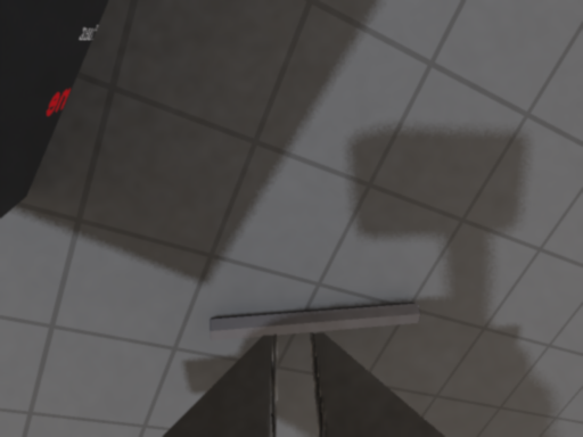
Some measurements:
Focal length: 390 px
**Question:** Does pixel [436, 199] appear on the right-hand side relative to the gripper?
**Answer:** Yes

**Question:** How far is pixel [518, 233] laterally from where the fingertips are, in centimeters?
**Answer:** Something like 7.8 centimeters to the right.

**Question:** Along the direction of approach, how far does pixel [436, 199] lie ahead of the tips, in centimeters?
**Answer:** 2.4 centimeters.

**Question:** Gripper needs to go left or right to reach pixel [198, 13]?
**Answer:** That's left.

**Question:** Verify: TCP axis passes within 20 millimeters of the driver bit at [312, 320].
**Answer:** Yes

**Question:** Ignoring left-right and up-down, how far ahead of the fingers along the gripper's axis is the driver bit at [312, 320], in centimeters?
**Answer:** Approximately 1.3 centimeters.

